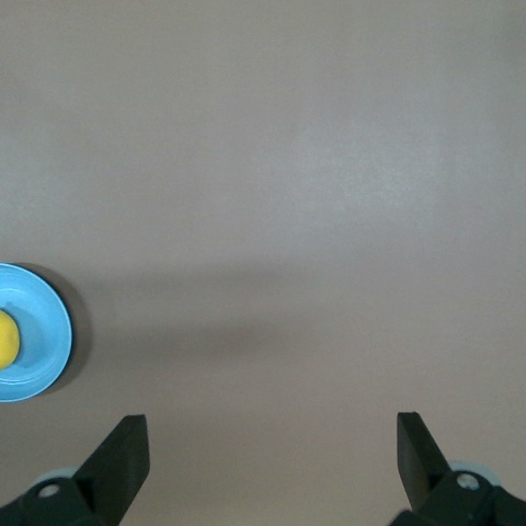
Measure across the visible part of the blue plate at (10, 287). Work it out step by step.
True span: about 19.5 cm
Edge pixels: (10, 264), (10, 401)
Span in the image = 401 - 264 = 137 px
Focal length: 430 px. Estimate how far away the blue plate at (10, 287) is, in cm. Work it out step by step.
Distance from the camera = focal length * true span / span in the image = 430 * 19.5 / 137 = 61.2 cm
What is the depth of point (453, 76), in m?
0.576
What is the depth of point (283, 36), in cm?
56.8
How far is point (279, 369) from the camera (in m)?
0.616
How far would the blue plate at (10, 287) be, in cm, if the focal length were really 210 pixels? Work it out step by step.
Distance from the camera = focal length * true span / span in the image = 210 * 19.5 / 137 = 29.9 cm
